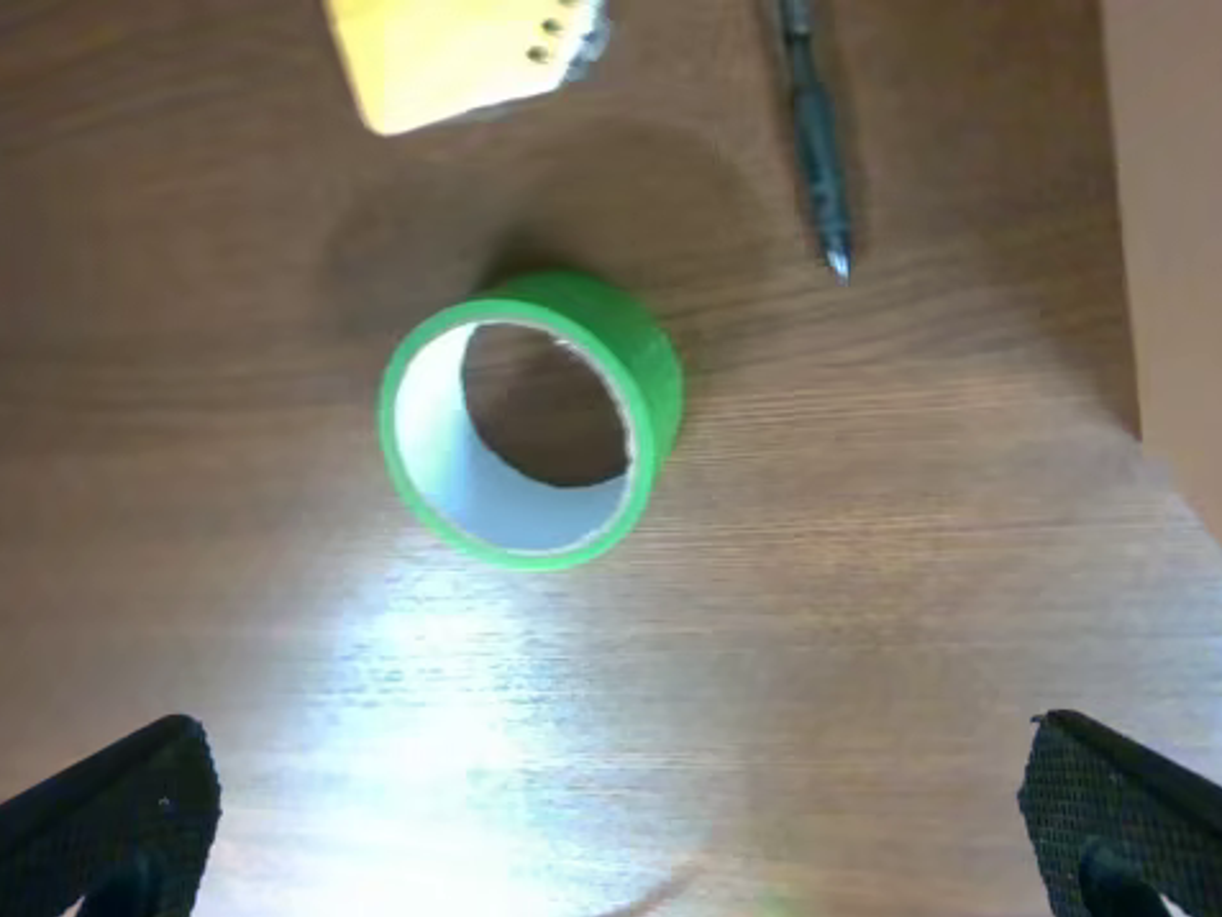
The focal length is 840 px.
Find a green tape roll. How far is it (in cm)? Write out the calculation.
Pixel: (523, 523)
Edge pixels: (462, 546), (594, 280)
Size in the image = √((594 − 462)² + (546 − 280)²) = 297 px
Actual size ≈ 9.8 cm
Distance from the camera = focal length × actual size / size in the image = 840 × 9.8 / 297 = 27.7 cm
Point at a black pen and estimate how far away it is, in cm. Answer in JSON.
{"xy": [810, 101], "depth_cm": 23.9}
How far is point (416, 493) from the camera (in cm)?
27.2
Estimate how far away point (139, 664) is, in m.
0.42
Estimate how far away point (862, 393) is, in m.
0.28
